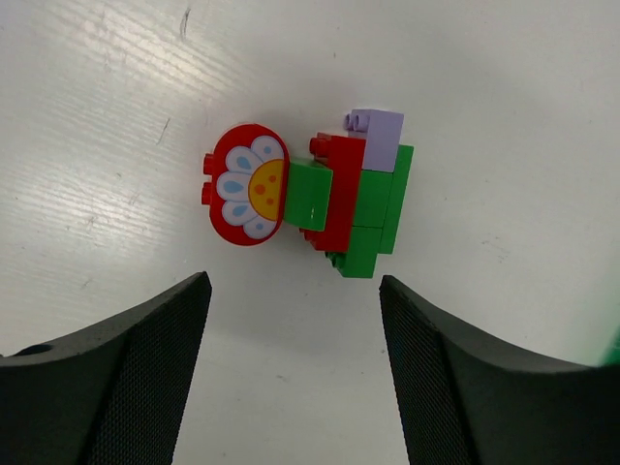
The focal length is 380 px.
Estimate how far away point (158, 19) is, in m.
0.191
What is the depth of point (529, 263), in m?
0.288
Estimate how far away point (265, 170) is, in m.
0.195
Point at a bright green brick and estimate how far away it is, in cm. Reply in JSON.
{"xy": [375, 183], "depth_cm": 21.0}
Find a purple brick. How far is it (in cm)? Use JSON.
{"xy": [380, 126], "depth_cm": 20.1}
